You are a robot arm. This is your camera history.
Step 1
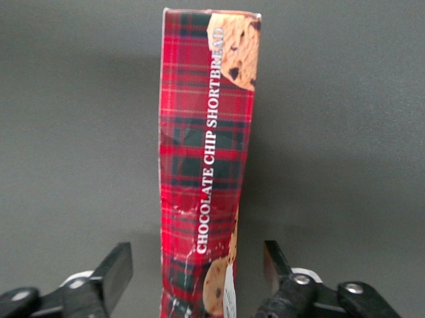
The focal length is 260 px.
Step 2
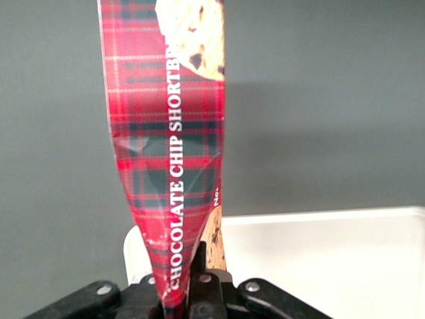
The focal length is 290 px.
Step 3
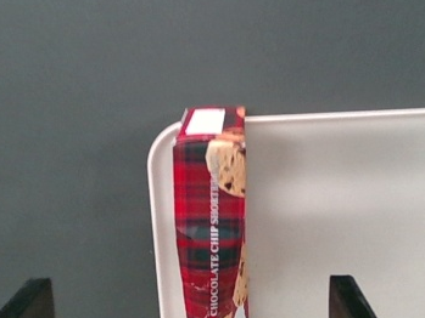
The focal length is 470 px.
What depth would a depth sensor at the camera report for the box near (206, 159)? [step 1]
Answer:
11.0 cm
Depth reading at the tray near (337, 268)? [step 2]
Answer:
35.5 cm
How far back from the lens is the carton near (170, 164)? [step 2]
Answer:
8.3 cm
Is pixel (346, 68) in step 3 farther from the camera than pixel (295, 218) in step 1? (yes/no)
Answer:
yes
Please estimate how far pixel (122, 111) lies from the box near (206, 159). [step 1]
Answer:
10.3 cm
